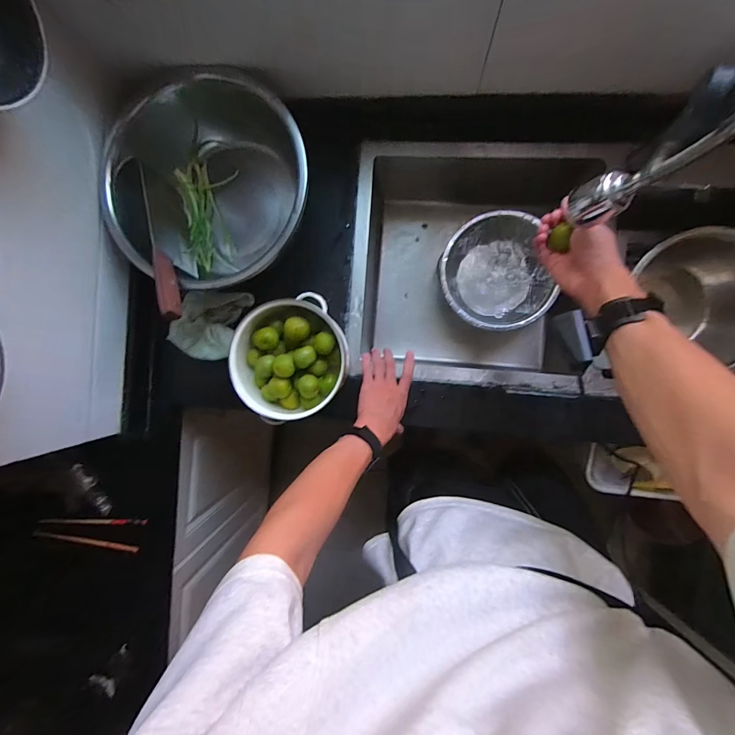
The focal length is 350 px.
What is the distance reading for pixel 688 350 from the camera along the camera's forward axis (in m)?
0.320

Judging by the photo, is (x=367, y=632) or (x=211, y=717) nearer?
(x=211, y=717)

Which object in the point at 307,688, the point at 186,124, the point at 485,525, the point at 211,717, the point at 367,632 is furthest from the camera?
the point at 186,124

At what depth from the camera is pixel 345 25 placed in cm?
57.3

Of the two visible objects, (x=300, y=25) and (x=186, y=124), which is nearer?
(x=300, y=25)

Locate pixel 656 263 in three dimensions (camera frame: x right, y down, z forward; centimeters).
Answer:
(56.2, -20.3, 67.9)

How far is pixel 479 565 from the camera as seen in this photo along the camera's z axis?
360mm

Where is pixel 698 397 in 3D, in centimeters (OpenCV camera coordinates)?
(27.8, 2.5, 29.3)

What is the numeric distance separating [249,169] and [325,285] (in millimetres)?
258

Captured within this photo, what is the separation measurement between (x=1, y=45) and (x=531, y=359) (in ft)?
3.013

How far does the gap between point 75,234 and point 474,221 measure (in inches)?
26.95

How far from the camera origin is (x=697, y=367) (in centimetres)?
30.5

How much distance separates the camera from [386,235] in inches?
31.61

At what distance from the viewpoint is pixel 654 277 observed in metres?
0.687

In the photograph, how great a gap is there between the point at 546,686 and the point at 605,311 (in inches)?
14.01

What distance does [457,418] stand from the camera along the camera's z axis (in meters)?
0.638

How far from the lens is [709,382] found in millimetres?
293

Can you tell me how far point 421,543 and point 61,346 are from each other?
0.591 m

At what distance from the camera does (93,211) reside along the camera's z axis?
0.557 meters

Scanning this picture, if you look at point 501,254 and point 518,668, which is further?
point 501,254

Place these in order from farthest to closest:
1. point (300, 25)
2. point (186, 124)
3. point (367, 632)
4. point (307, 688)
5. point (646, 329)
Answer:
point (186, 124) > point (300, 25) > point (646, 329) > point (367, 632) > point (307, 688)

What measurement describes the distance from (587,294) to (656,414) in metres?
0.171

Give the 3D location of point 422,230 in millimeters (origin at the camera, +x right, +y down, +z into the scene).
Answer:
(127, -315, 805)
